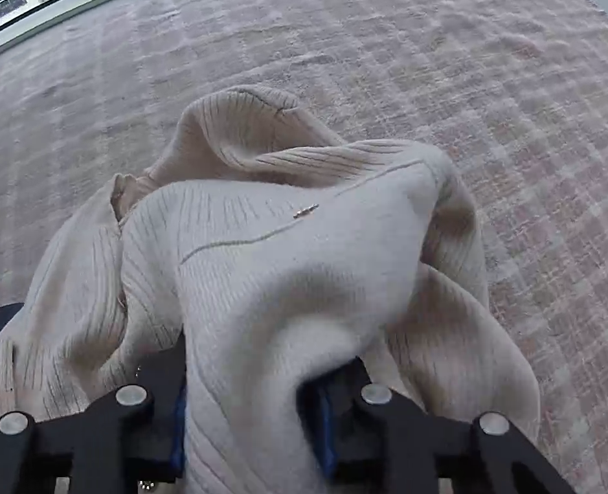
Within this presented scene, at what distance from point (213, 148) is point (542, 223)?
0.237 metres

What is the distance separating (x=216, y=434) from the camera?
0.077m

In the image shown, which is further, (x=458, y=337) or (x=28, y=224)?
(x=28, y=224)

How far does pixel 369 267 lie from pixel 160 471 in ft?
0.239

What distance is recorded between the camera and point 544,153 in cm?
28.6

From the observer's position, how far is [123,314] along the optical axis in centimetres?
13.8

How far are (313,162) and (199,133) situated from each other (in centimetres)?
8.0

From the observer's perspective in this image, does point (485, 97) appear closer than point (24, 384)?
No

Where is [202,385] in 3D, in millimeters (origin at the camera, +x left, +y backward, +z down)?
(22, -82, 31)

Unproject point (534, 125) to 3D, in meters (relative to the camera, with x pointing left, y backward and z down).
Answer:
(-0.210, -0.300, -0.101)

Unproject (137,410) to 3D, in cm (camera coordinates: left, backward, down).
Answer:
(3.3, -7.2, 3.5)

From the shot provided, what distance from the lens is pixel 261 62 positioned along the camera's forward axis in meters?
0.352

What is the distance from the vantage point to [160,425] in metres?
0.074

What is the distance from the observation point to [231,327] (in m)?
0.091

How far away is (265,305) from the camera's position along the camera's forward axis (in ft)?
0.314

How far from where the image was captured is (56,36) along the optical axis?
424mm

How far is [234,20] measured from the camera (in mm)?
392

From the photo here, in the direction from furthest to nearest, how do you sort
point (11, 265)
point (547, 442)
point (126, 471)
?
point (11, 265) → point (547, 442) → point (126, 471)

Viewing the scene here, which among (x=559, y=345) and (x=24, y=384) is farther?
(x=559, y=345)

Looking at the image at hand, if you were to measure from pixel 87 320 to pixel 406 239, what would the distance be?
11.9 cm

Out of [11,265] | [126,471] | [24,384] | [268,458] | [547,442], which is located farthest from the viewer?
[11,265]

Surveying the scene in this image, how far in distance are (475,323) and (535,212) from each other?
17.9 centimetres

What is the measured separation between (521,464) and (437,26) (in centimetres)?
43.1
